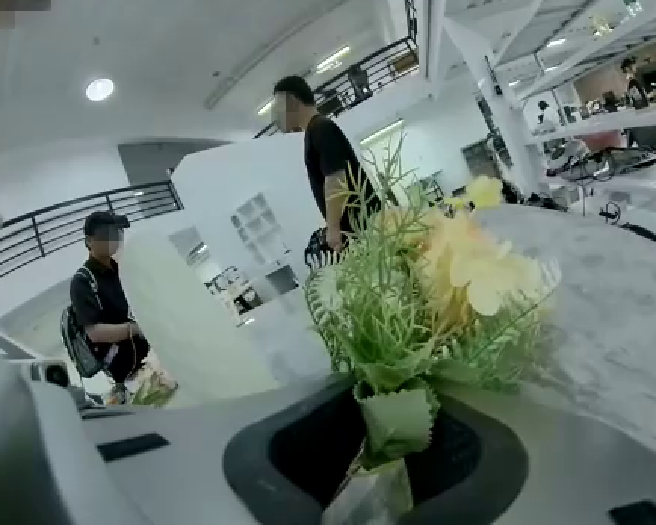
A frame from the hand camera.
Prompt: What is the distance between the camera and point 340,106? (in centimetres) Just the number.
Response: 467.0

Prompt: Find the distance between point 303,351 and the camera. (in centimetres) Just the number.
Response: 31.0

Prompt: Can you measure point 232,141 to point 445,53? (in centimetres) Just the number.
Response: 676.5

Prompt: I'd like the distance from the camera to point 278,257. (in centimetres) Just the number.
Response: 387.8

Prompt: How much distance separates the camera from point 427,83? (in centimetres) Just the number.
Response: 363.1

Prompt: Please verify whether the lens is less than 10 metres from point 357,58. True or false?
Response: True

